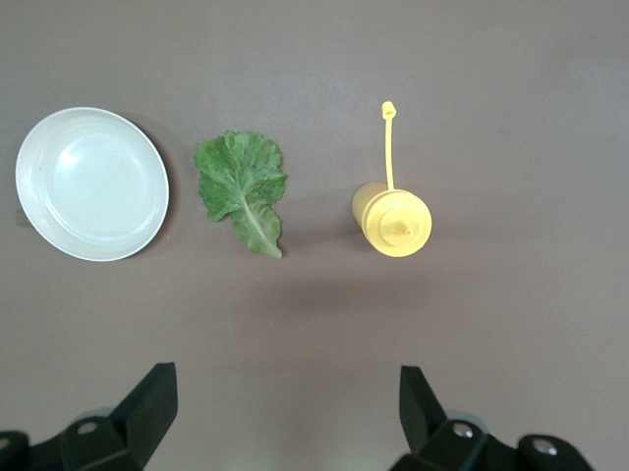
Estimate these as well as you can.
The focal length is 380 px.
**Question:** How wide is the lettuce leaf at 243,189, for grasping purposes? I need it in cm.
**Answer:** 11.3

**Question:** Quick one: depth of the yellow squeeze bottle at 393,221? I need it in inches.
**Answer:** 13.5

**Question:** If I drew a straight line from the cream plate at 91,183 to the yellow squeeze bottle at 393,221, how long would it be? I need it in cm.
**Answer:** 41.1

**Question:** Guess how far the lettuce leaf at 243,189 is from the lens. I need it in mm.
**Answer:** 496

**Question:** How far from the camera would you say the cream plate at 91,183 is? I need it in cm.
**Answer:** 50.9

